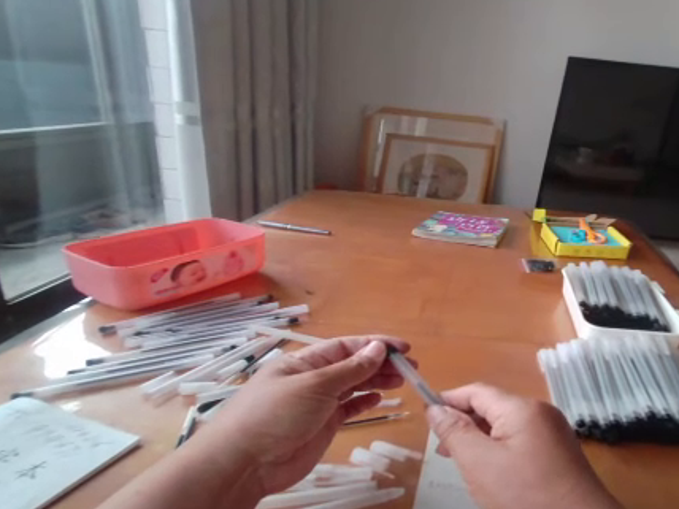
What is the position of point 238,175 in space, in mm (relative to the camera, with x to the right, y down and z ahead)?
(-237, -266, 1368)

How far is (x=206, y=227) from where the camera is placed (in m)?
0.86

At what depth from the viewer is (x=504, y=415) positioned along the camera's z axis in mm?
301

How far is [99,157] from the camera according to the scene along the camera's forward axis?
1.49 metres

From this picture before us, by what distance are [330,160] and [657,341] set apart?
1.48 metres

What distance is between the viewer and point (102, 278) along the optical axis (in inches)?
26.32

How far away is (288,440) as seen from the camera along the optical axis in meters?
0.32

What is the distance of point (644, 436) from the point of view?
399 mm

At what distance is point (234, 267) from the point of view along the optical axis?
75.1 cm

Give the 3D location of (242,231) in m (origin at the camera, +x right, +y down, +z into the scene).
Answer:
(-0.136, -0.048, 0.838)

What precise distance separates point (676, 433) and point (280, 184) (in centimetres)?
127.3

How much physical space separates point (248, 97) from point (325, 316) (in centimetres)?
88.2

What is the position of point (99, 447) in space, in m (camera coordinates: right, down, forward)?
(-0.169, 0.189, 0.464)

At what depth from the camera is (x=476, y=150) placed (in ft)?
5.68

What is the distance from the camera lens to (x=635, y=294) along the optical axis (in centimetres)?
57.7
